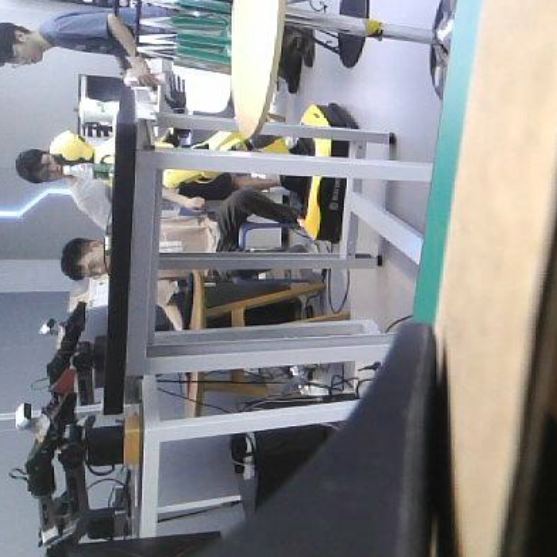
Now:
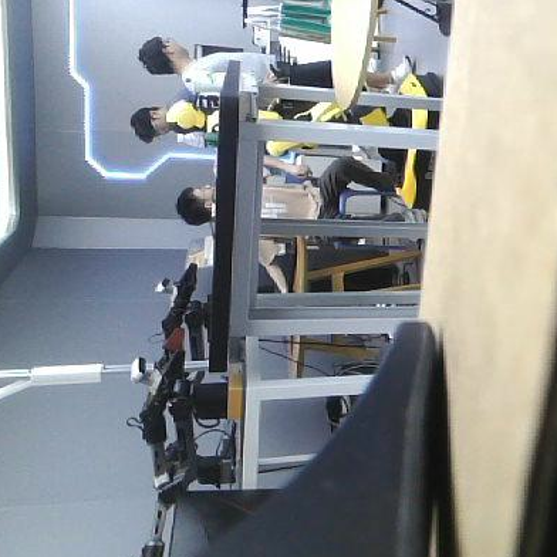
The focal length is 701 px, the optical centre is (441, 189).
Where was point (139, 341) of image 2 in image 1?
[19, 389]
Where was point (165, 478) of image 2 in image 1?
[54, 532]
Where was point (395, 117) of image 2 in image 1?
[298, 146]
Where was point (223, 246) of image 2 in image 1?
[119, 281]
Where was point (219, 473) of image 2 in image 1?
[112, 526]
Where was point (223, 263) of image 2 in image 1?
[119, 298]
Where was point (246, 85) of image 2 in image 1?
[143, 113]
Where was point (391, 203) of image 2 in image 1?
[293, 236]
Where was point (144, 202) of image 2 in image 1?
[20, 242]
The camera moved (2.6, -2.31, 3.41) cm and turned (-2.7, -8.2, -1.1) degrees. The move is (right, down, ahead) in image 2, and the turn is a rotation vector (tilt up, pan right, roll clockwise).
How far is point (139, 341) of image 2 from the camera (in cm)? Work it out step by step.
Match in image 1: (19, 389)
Lens distortion: small
Corrected for the turn = (19, 389) rotated by (2.7, 8.2, 1.1) degrees = (146, 334)
Disparity in x = 146 - 139 = 7 px, too small to triangulate
Estimated depth: about 436.5 cm
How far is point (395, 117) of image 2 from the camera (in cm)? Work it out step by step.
Match in image 1: (298, 146)
Lens distortion: small
Corrected for the turn = (298, 146) rotated by (2.7, 8.2, 1.1) degrees = (401, 112)
Disparity in x = 401 - 395 = 6 px, too small to triangulate
Estimated depth: about 391.0 cm
